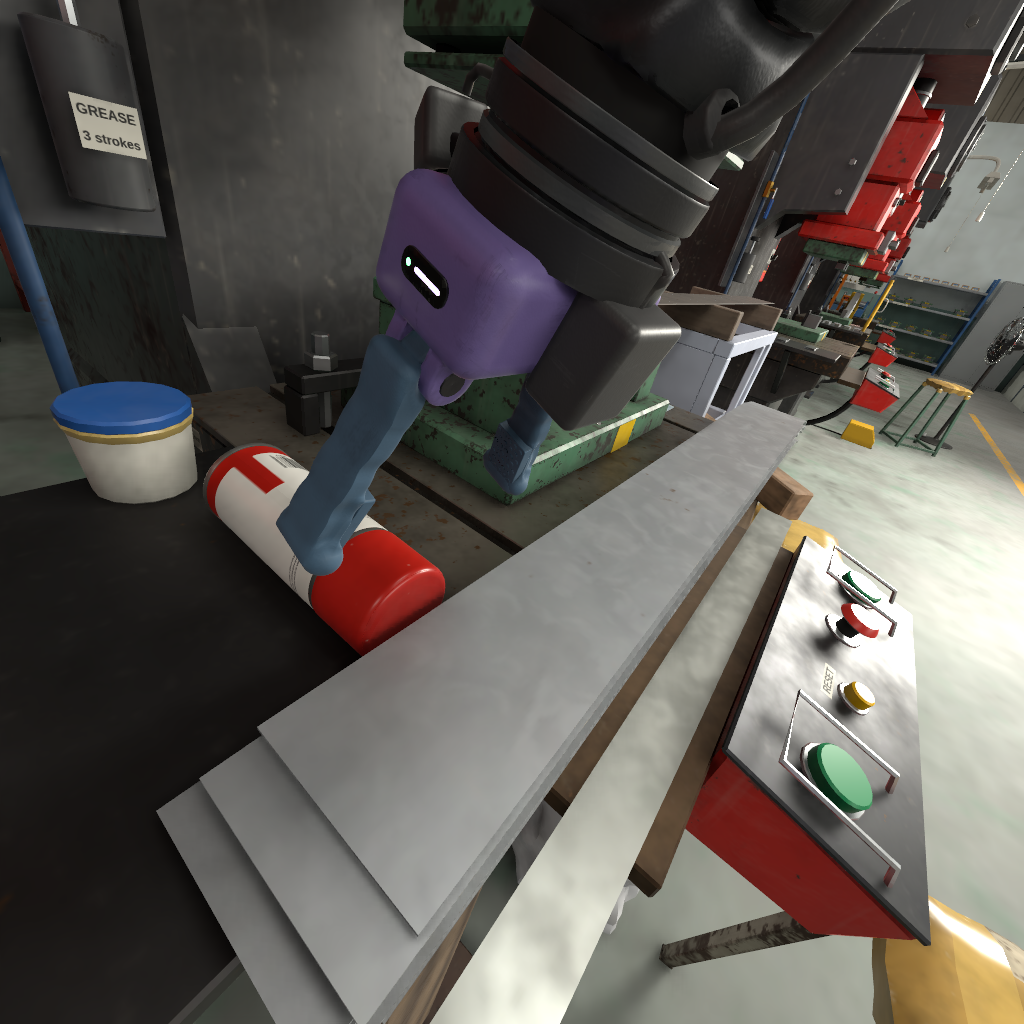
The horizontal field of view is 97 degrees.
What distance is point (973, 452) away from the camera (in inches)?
179.12

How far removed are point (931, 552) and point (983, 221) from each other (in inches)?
415.12

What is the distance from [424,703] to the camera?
21.3 centimetres

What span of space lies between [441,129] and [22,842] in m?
0.31

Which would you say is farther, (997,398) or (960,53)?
(997,398)

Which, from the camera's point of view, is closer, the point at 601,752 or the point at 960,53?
the point at 601,752

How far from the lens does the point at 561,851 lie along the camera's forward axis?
11.36 inches

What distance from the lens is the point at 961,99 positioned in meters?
1.88

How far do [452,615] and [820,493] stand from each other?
3311 mm

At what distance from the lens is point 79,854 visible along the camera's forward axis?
17.5 centimetres

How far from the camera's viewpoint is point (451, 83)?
1.383ft

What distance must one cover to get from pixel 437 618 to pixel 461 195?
204 mm

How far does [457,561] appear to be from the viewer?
1.178 ft

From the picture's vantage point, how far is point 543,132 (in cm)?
9.6

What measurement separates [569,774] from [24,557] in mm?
389

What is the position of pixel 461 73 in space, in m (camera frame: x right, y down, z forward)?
(-0.043, -0.371, 0.381)

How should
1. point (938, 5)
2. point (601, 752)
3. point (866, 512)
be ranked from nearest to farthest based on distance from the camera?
point (601, 752) → point (938, 5) → point (866, 512)

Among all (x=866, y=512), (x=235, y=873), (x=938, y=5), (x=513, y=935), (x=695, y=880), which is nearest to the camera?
(x=235, y=873)

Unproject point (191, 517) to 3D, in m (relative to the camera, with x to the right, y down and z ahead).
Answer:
(-0.244, 0.004, 0.342)

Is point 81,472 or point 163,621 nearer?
point 163,621

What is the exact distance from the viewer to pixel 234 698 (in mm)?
236

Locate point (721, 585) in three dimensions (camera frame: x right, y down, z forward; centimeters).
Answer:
(26.0, 9.1, 55.8)

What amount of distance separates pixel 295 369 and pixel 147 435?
16.9cm
